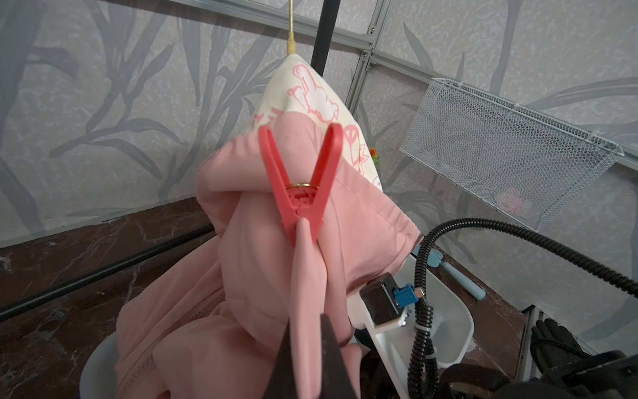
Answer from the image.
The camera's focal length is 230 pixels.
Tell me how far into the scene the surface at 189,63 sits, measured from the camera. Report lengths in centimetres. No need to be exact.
Estimated at 44 centimetres.

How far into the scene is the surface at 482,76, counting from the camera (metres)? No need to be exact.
The surface at 482,76 sits about 0.56 metres away.

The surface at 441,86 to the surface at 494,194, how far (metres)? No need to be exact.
Estimated: 0.26 metres.

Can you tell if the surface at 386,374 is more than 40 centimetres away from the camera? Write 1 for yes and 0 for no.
0

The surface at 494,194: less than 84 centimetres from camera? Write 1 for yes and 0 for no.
1

